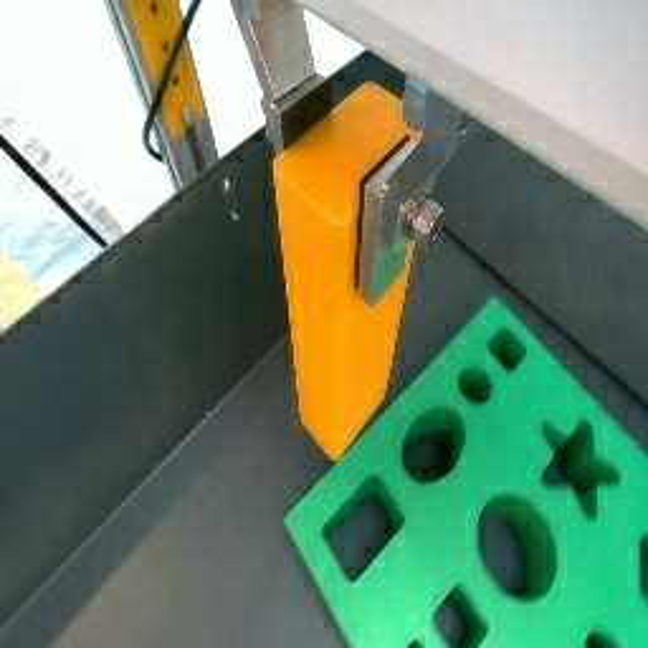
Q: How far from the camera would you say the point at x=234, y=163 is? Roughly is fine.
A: From where the picture was taken, the point at x=234, y=163 is about 12 inches away.
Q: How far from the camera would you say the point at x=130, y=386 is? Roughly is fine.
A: From where the picture was taken, the point at x=130, y=386 is about 12 inches away.
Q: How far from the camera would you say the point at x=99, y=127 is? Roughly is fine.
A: From where the picture was taken, the point at x=99, y=127 is about 13 inches away.
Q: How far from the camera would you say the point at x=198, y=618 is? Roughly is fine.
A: From where the picture was taken, the point at x=198, y=618 is about 12 inches away.
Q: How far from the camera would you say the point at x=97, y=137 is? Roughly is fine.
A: From where the picture was taken, the point at x=97, y=137 is about 13 inches away.
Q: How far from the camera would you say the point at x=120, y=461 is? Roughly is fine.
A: From where the picture was taken, the point at x=120, y=461 is about 13 inches away.
